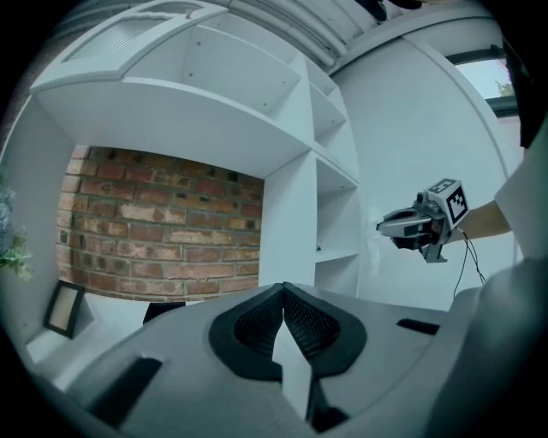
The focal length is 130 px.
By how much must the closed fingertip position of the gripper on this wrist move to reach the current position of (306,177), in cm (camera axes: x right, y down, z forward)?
(6.0, -14.7, 17.2)

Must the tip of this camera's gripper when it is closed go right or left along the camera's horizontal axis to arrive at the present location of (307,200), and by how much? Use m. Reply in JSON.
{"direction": "right", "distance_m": 0.059}

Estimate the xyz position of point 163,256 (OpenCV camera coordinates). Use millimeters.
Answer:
(-348, 116, 316)

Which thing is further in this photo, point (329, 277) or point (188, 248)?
point (329, 277)

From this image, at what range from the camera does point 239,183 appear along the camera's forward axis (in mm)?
477

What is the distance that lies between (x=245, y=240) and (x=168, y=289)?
315mm

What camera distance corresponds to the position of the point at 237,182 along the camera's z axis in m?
0.474

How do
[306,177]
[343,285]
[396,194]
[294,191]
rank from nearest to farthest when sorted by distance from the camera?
[306,177] → [294,191] → [343,285] → [396,194]

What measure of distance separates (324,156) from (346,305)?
1.073 feet

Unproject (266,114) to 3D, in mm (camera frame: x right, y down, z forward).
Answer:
(-45, -456, 471)

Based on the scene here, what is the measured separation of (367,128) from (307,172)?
33.33 inches

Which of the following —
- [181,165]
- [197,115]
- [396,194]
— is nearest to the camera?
[197,115]

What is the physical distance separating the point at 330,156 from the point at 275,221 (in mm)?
237

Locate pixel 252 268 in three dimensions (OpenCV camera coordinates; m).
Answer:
(-0.097, 0.193, 0.482)

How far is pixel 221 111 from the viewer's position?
0.577ft

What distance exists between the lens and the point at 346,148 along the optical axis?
1.531 feet

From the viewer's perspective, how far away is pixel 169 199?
337 mm

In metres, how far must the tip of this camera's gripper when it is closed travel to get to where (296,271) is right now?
0.183

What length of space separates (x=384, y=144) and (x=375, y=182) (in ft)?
0.855

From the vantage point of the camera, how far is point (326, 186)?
17.73 inches

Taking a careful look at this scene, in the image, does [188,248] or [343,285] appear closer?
[188,248]

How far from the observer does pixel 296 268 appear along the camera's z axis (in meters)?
0.278

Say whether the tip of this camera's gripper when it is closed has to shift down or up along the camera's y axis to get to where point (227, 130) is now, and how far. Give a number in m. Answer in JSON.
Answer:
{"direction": "up", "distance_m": 0.233}

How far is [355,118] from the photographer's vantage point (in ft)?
2.417

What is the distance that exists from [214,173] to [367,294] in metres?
0.986

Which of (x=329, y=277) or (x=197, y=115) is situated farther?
(x=329, y=277)

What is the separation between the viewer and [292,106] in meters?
0.333
